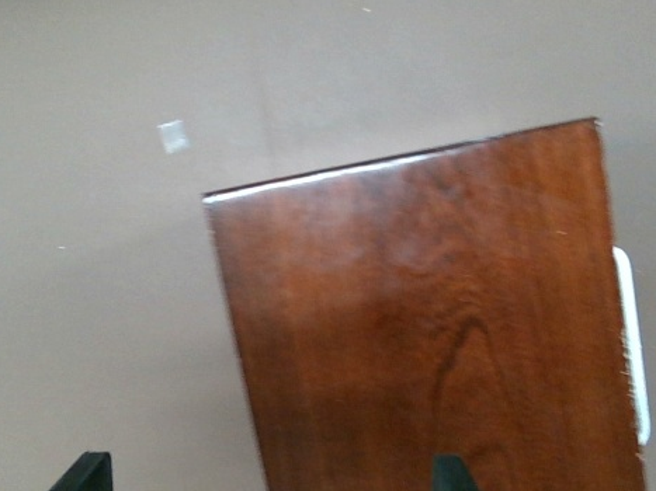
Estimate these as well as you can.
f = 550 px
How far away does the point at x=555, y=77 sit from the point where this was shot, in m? It's about 0.557m away.
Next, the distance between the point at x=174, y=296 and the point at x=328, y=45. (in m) Estimated: 0.298m.
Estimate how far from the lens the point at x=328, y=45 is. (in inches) I'd estimate 21.6in.
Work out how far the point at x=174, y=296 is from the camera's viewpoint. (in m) Its depth is about 0.562m.
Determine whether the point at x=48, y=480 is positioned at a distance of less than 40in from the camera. Yes
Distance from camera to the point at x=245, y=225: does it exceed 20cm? Yes
